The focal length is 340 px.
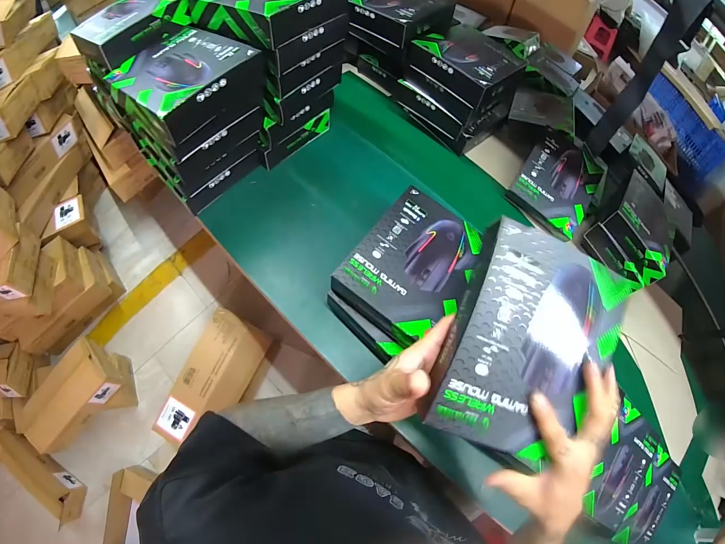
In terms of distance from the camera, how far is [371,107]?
0.707m

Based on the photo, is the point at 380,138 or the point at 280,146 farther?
the point at 380,138

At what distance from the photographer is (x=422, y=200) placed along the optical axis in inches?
18.39

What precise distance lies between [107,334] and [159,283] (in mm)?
320

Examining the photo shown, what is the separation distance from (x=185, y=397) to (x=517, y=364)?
96.0 cm

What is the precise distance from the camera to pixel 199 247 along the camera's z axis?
127.0 cm

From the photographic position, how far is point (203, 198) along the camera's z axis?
0.522 m

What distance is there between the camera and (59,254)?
0.789 meters

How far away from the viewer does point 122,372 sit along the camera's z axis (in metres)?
0.953

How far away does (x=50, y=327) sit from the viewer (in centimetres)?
81.3

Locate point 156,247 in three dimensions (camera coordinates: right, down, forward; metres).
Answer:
(-0.840, -0.100, 1.206)

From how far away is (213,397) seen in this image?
0.906 metres

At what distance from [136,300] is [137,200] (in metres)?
0.477

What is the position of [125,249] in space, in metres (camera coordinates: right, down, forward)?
(-1.009, -0.097, 1.192)

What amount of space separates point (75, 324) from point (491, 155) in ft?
4.766

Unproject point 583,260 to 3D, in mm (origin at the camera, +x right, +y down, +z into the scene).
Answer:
(200, -9, 257)

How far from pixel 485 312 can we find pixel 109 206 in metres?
1.661

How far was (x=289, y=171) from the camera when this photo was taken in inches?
23.00

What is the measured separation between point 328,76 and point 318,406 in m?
0.497
